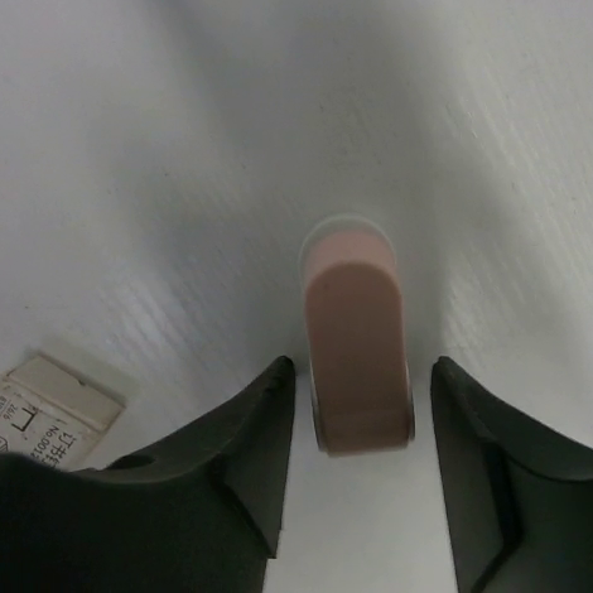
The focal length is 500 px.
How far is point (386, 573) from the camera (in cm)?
17.8
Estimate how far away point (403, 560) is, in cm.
17.7
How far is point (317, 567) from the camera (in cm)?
17.5
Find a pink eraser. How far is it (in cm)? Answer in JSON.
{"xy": [357, 353], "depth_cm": 11.9}
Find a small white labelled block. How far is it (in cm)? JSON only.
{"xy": [42, 410], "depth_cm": 13.3}
